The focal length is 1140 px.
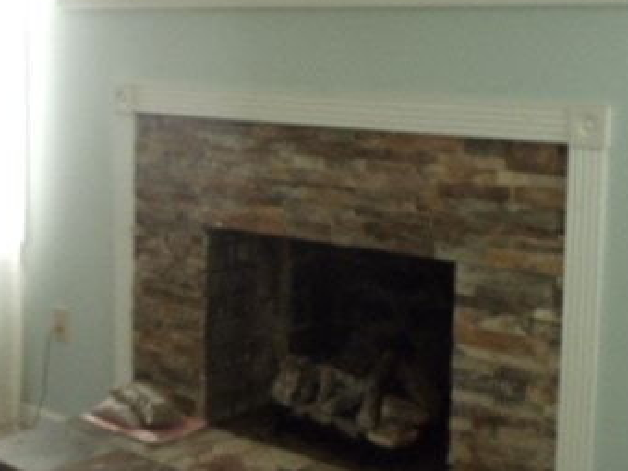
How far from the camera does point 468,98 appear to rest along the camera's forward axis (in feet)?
8.19

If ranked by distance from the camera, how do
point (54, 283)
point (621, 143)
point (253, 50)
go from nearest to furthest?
point (621, 143) → point (253, 50) → point (54, 283)

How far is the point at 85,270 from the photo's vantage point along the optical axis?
11.3 ft

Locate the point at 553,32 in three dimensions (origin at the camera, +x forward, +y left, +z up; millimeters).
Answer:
(2365, -497, 422)

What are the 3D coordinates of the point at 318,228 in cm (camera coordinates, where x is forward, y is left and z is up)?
(282, -1, 2)

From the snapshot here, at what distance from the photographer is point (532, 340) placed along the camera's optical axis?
2.48m

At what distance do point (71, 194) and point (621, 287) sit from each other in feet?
5.82

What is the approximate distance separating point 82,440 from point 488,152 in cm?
128

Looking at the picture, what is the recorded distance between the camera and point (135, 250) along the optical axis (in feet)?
10.8

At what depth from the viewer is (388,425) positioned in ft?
9.76

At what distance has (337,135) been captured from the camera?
108 inches

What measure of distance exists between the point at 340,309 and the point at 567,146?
112 cm

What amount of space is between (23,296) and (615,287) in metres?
2.01

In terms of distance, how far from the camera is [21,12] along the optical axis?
3.44 meters

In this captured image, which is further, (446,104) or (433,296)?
(433,296)

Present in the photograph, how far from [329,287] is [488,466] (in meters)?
0.86

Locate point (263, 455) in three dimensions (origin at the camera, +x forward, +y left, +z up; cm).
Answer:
(287, 13, -55)

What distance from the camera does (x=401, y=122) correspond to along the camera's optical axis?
8.55ft

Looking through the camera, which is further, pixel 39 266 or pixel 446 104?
pixel 39 266

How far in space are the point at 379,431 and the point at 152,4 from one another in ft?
4.27

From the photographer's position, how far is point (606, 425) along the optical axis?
2.41 meters

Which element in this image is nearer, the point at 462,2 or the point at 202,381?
the point at 462,2

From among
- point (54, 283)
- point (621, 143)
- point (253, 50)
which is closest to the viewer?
point (621, 143)
